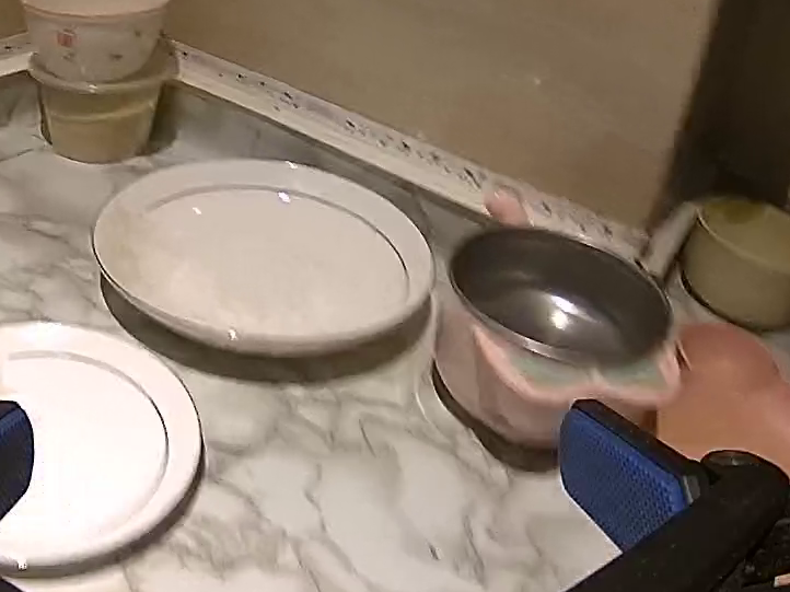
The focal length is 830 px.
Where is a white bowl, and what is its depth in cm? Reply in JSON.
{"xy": [96, 27], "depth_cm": 55.2}
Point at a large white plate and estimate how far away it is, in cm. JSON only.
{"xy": [115, 422], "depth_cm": 38.2}
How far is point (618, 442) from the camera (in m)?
0.120
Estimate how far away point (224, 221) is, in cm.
55.8
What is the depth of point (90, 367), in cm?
41.1
